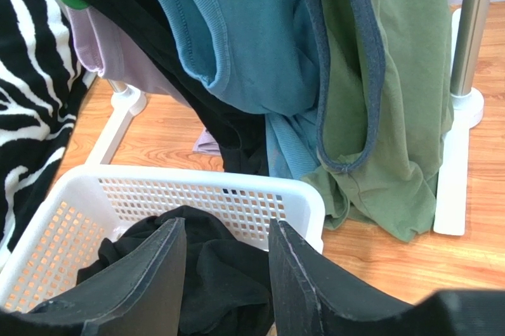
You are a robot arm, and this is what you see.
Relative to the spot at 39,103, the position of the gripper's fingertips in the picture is lower.
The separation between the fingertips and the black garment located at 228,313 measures 25.5cm.
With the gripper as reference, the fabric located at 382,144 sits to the right.
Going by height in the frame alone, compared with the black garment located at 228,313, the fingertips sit higher.
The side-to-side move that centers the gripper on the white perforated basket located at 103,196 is 16.4cm left.
